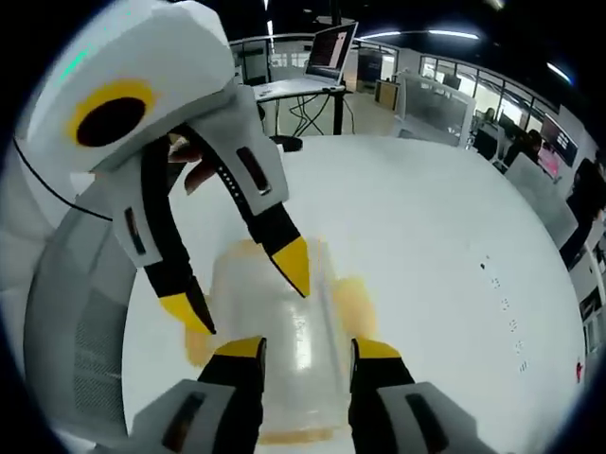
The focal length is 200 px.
Depth estimate for the container at x=274, y=330, please. In millimetres, please.
=> 207 mm
In the actual world, the point at x=400, y=184 is how far from the container at x=274, y=330? In millimetres, please.
=> 363 mm
How much distance separates the camera from the point at x=234, y=323? In millimetres, please.
=> 211 mm
What's the distance to the point at x=177, y=376 from the camera position? In millimetres, please.
=> 161 mm
Depth reading at the point at x=340, y=158? In millimetres, please.
=> 441 mm
I'd like to know how much farther the point at x=360, y=127 is than the point at x=389, y=292 from where the camera is. In millimetres, please.
=> 2265 mm
What is the depth value of the point at x=199, y=199? In millimetres, please.
=> 363 mm
